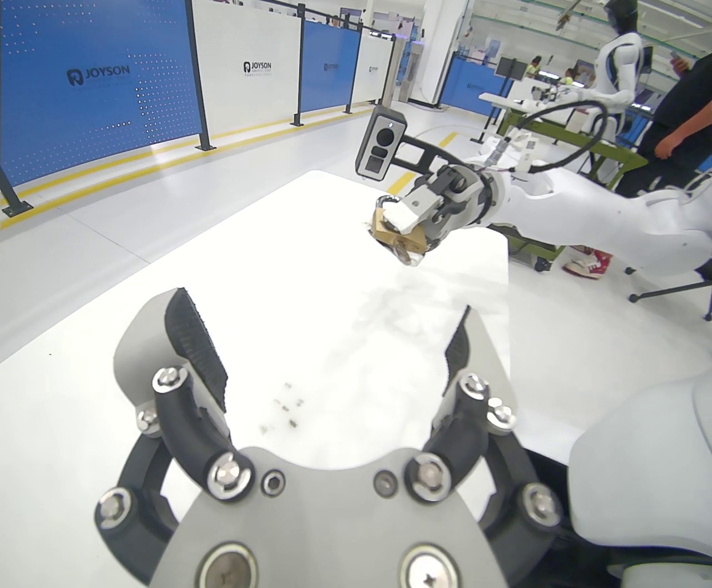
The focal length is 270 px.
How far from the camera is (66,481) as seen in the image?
22.4cm

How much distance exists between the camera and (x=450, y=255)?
0.591 m

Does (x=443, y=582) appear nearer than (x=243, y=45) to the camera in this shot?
Yes

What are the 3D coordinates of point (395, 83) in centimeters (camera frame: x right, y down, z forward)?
(114.4, -410.5, 494.2)

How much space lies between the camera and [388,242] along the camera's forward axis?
0.211 meters

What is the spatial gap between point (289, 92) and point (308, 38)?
0.605 m

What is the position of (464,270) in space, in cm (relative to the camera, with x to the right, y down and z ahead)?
(27.2, -5.8, 56.2)

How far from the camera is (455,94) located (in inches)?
190.87

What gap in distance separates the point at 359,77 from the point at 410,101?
176.9 centimetres

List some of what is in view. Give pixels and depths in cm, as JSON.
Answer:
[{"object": "silver key", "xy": [407, 257], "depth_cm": 21.7}, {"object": "padlock", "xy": [393, 236], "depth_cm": 20.5}]

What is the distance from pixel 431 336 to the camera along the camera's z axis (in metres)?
0.421

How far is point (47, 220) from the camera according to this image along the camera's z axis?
1.378 metres

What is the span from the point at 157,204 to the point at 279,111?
207.9 cm

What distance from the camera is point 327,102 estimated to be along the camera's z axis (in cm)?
361.8

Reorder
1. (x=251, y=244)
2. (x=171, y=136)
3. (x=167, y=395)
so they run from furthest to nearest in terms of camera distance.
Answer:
(x=171, y=136) → (x=251, y=244) → (x=167, y=395)

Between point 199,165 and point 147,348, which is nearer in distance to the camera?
point 147,348

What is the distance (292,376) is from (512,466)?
0.290 metres

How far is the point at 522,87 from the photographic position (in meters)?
3.566
